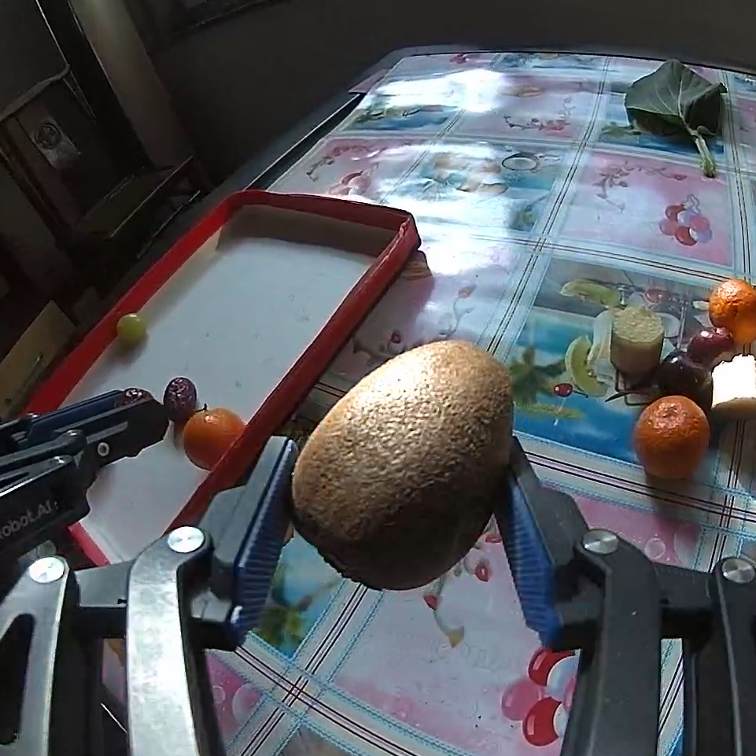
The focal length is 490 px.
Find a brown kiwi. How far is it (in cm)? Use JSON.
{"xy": [397, 482], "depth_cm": 9.0}
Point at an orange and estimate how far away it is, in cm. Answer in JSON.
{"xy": [673, 429], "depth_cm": 17.5}
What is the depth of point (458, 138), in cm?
45.0
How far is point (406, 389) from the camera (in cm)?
10.6
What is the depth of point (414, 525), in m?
0.089
